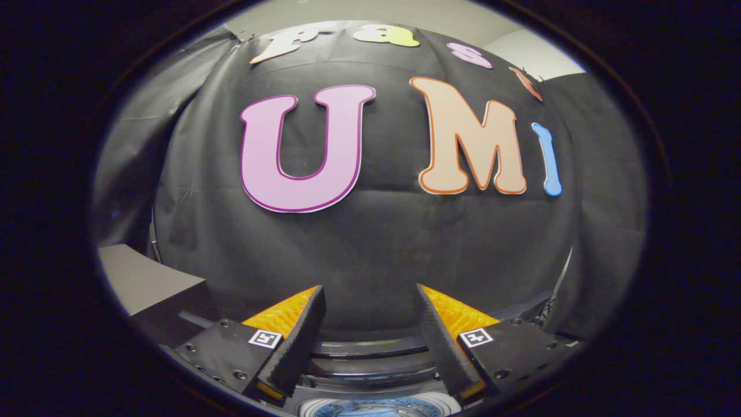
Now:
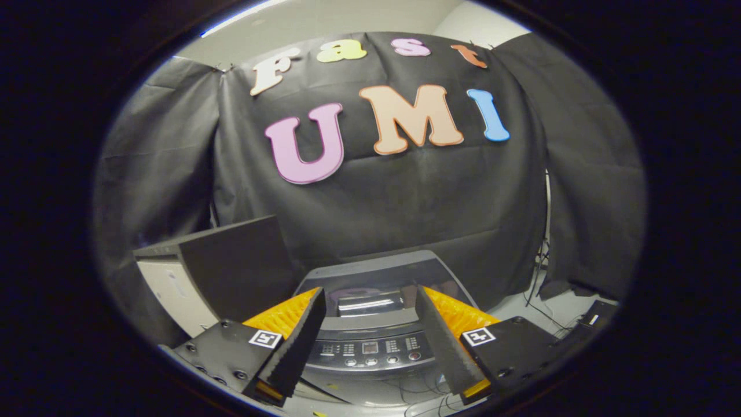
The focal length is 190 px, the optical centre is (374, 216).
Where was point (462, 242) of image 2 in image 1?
hidden
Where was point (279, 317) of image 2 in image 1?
on the gripper
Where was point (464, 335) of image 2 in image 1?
on the gripper
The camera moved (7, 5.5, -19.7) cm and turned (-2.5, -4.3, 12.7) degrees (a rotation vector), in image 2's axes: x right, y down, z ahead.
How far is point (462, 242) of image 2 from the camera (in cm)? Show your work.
In image 1: hidden, so can't triangulate
Estimated depth ≈ 51.5 cm
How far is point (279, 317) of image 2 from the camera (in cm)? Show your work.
In image 1: it moves with the camera, so can't triangulate
Estimated depth ≈ 9.0 cm
